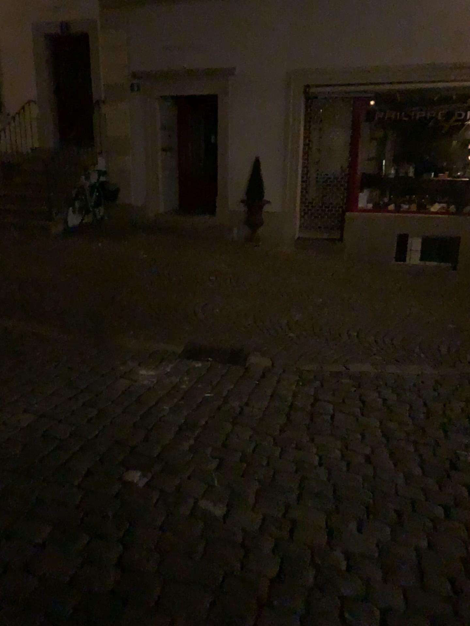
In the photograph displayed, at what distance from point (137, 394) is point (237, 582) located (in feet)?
5.57

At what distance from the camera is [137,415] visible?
10.0ft

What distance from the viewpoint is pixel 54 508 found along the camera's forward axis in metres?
2.13

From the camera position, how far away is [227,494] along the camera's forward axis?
2.36 meters

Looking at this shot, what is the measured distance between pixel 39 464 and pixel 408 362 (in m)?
3.19

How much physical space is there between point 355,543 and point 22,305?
396 cm

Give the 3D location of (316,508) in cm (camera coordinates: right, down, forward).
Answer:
(36, 90, 231)

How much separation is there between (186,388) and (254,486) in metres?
1.21

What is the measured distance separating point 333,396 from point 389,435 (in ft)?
1.99

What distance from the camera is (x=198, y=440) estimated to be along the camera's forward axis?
2.84 m

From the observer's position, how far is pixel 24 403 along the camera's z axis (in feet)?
9.96

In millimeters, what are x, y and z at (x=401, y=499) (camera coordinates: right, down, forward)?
(783, 903, 2441)

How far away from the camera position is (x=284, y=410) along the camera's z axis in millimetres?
3338

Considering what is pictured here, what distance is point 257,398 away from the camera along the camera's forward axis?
11.5ft

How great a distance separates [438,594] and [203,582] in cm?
84

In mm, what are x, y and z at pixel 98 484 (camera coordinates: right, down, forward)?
(-606, 793, 2322)

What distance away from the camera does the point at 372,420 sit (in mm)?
3283

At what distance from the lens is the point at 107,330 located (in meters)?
4.55
